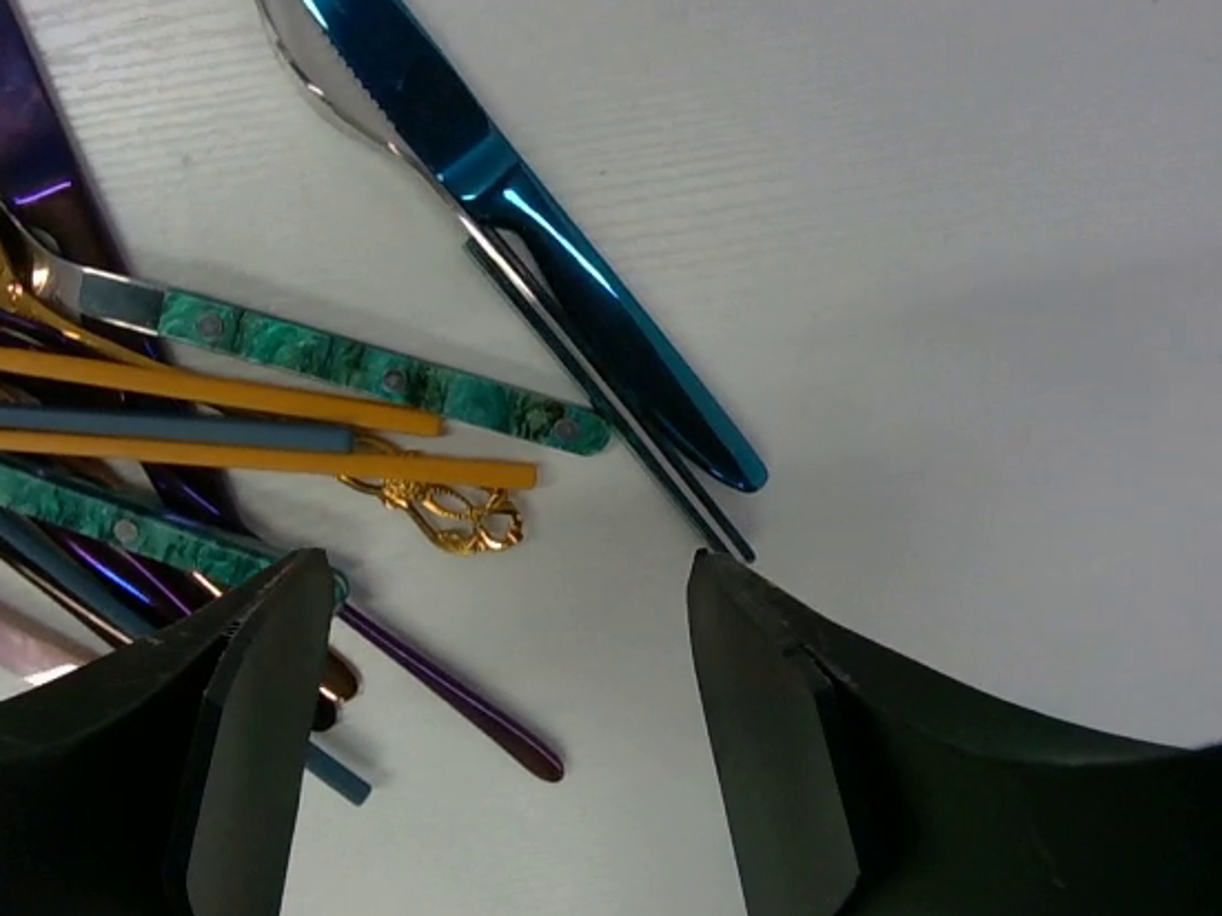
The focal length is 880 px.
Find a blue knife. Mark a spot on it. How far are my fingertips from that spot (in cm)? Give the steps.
Where the fingertips would meet: pixel (504, 571), depth ≈ 14.9 cm
Blue knife: pixel (451, 140), depth ≈ 21.0 cm
Forward = object depth - fingertip depth = 21.0 - 14.9 = 6.1 cm
Right of the fingertips ≈ -1.3 cm
Down from the fingertips ≈ -9.5 cm
Distance = sqrt(forward^2 + right^2 + down^2) = sqrt(6.1^2 + (-1.3)^2 + (-9.5)^2) = 11.4 cm
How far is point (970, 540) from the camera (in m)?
0.247
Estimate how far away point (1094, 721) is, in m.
0.265
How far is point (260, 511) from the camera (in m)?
0.232
